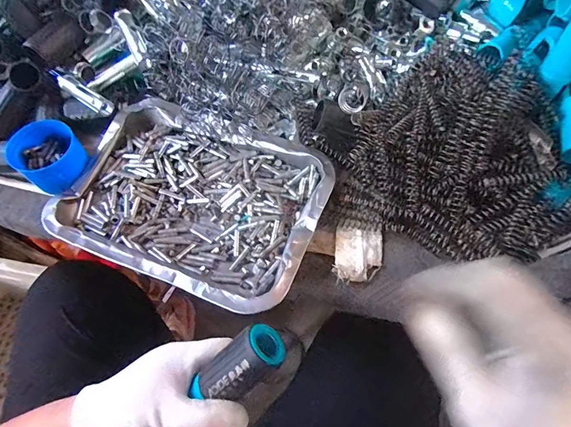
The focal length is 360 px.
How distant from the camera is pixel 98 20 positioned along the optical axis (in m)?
0.43

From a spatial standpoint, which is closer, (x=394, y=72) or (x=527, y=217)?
(x=527, y=217)

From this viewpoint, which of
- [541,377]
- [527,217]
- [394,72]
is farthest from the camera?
[394,72]

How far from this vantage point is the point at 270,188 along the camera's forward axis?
377mm

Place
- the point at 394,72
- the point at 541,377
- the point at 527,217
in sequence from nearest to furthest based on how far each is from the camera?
the point at 541,377
the point at 527,217
the point at 394,72

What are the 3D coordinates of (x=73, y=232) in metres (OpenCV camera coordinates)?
(-0.203, 0.018, 0.347)

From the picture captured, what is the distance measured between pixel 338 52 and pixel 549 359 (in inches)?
14.17

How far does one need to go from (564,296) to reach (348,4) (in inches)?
14.73

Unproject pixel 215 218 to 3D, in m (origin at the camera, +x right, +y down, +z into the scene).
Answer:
(-0.072, 0.006, 0.376)

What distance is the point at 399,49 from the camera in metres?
0.42

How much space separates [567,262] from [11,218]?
56.6cm

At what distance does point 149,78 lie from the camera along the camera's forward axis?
42.5 centimetres

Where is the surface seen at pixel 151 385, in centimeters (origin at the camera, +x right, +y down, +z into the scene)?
(-9.6, 12.3, 25.7)

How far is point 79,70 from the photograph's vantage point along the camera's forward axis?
1.434ft

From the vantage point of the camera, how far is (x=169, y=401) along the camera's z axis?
246 millimetres

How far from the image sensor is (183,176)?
15.37 inches

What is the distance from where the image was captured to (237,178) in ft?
1.27

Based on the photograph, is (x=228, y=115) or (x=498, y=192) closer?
(x=498, y=192)

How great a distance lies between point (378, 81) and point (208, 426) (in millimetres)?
353

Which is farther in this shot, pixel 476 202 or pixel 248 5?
pixel 248 5

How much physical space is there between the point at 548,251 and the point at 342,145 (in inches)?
8.44

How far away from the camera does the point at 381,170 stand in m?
0.36

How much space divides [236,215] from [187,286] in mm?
89
